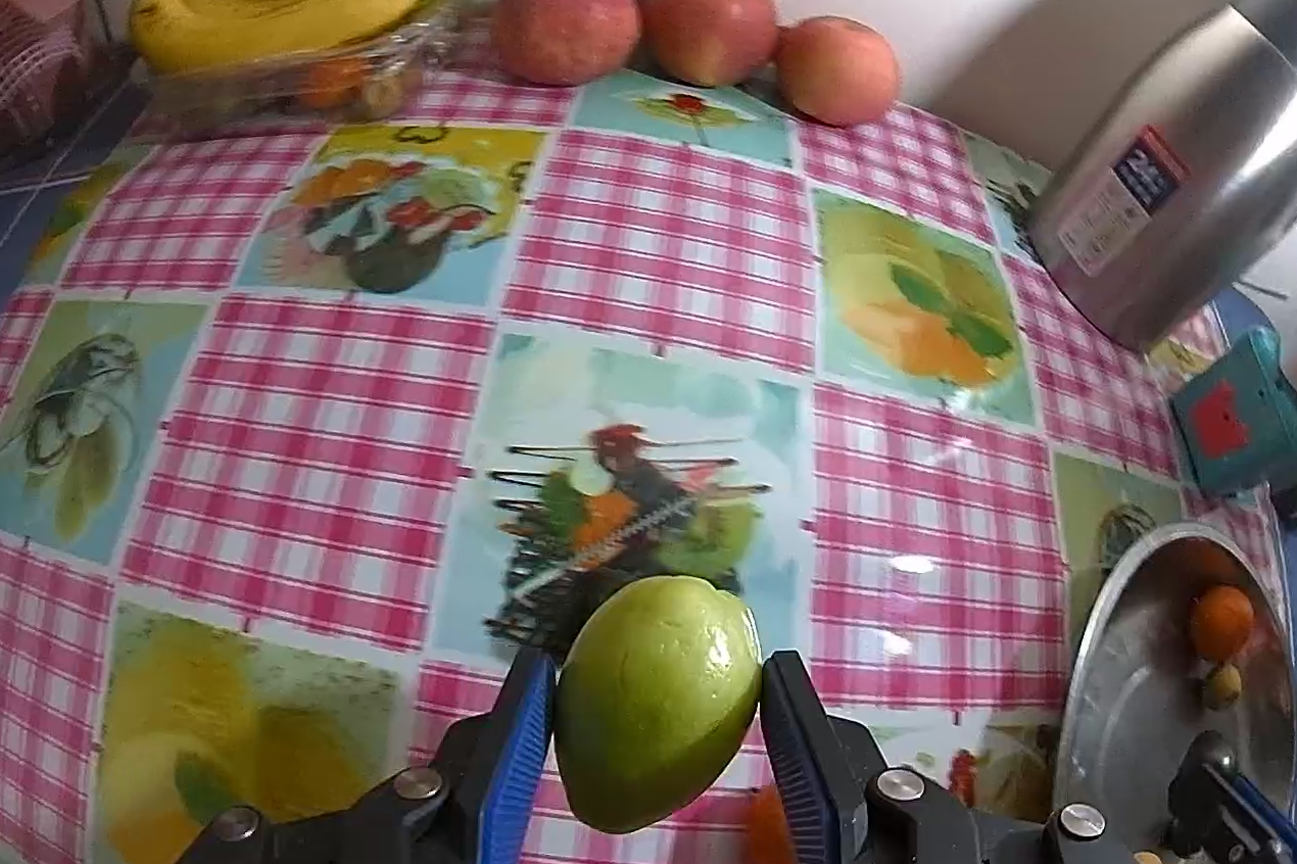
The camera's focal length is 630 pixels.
Suppose a caption reads 'the green fruit at column 659, row 681 appears on the right side of the steel jug'. Is the caption in error? yes
With x increasing toward the image's left edge, which of the steel jug or the green fruit at column 659, row 681 has the larger x? the green fruit
Would a depth camera at this viewpoint give the green fruit at column 659, row 681 a lesser depth reading than the steel jug? yes
